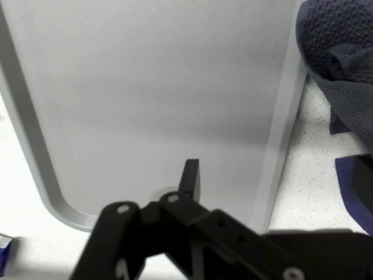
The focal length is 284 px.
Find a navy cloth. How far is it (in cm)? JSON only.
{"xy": [345, 182], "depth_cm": 34.1}
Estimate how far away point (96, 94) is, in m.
0.304
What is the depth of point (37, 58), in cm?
28.6
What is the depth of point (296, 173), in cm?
34.5
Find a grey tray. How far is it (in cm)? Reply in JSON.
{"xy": [158, 96], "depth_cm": 29.9}
